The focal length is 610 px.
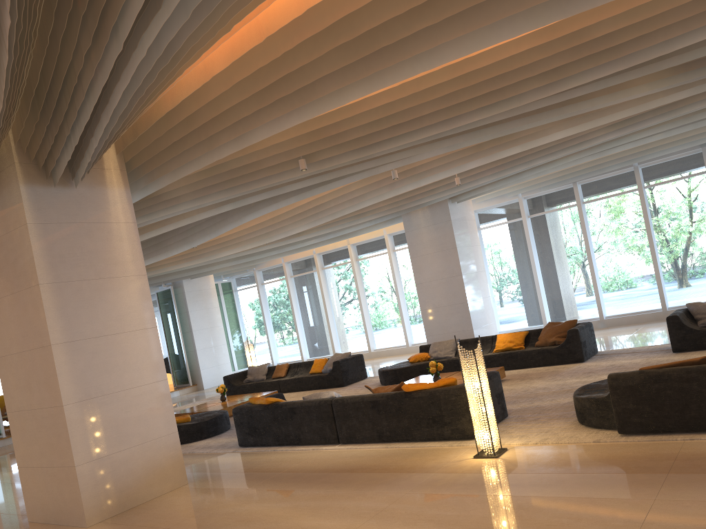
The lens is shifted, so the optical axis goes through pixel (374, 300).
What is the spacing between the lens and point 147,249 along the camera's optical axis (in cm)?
1328

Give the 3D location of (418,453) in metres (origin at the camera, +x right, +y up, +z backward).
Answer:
(0.47, -1.63, -6.46)

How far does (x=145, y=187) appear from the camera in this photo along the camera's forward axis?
7.54 metres

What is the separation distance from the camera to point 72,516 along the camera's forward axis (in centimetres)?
629

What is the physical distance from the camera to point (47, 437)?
640 centimetres

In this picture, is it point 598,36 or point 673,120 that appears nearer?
point 598,36

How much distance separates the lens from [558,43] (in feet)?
20.0

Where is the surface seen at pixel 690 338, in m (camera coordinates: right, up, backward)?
(4.69, -0.58, -9.06)

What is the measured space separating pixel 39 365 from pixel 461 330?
9.26 meters

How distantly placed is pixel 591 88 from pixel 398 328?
11723mm

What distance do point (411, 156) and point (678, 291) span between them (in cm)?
845

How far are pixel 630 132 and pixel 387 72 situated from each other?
19.4ft

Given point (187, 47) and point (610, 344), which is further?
point (610, 344)

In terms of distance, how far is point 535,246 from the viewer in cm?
1538

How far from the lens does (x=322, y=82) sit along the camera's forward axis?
5.51 m

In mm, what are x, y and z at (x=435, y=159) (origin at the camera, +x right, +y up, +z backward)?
(1014, 2326, -10125)

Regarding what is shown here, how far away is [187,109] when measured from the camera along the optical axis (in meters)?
6.04

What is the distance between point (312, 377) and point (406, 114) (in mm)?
7572

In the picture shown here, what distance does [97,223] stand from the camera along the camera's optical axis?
6771mm

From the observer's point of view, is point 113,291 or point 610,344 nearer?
point 113,291

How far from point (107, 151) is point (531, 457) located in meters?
5.67

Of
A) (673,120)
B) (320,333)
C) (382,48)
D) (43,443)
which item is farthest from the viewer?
(320,333)

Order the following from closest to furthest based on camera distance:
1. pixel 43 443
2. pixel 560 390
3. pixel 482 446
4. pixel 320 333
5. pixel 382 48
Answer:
pixel 382 48, pixel 482 446, pixel 43 443, pixel 560 390, pixel 320 333
